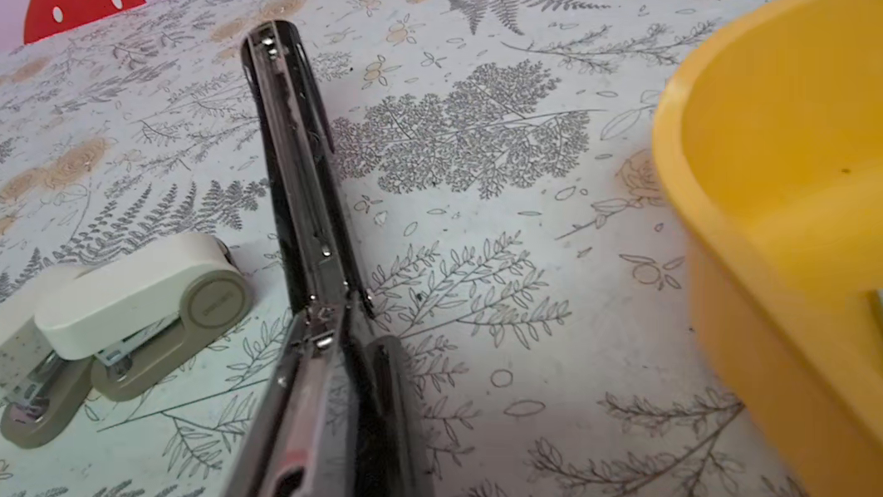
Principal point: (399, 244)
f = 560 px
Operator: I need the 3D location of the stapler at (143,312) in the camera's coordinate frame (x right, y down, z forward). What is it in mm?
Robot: [-89, 23, 195]
